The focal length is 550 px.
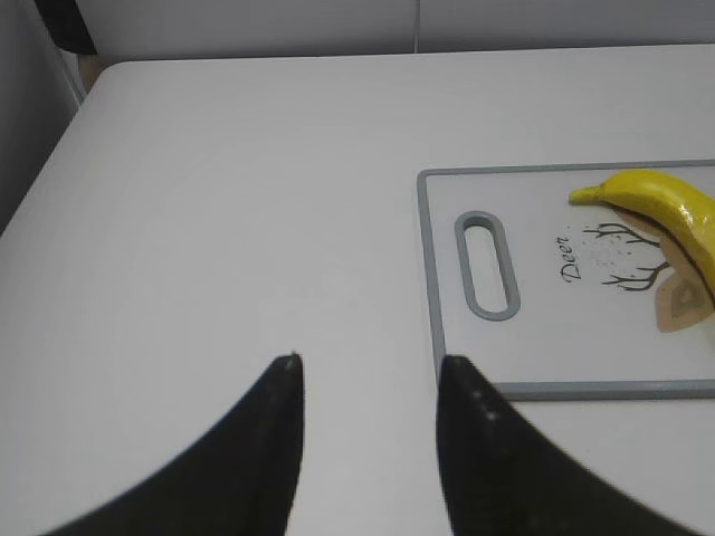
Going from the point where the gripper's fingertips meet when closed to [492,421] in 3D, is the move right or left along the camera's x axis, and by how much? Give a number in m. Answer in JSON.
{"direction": "right", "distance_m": 0.019}

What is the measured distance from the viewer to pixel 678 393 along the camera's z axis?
0.363 m

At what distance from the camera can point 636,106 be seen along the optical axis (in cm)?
56.7

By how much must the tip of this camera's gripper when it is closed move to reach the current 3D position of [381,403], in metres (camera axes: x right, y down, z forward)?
(0.012, 0.070, 0.249)

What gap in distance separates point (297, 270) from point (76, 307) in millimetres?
175

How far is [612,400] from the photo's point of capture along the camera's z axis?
0.365 m

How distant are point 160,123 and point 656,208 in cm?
49.1

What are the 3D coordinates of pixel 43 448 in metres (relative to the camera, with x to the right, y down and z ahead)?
(-0.207, 0.128, 0.360)

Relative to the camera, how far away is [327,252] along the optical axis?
0.460m

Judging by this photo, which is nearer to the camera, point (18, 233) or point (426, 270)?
point (426, 270)

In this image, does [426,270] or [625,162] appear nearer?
[426,270]

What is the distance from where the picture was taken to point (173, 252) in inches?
18.51

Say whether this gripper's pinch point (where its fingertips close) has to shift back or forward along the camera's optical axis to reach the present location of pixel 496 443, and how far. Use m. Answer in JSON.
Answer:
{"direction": "back", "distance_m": 0.037}

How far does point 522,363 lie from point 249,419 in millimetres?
322

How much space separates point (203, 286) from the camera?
0.443 m

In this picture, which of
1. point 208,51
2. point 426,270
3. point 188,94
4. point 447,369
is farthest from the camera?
point 208,51

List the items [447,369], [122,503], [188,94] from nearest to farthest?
[122,503] → [447,369] → [188,94]

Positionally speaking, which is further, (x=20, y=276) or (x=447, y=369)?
(x=20, y=276)

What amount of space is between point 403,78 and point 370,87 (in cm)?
4.1

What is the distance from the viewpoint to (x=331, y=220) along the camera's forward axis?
0.485 metres

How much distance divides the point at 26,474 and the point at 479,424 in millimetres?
366

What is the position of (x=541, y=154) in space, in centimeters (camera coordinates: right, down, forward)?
(17.3, -9.3, 52.7)

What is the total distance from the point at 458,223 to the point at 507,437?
1.272ft

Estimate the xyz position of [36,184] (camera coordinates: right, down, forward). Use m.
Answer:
(-0.317, -0.065, 0.541)

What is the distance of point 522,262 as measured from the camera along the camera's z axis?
1.430 feet

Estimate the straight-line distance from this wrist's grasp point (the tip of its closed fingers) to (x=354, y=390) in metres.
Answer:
0.264

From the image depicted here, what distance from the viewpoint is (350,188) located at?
51.1 cm
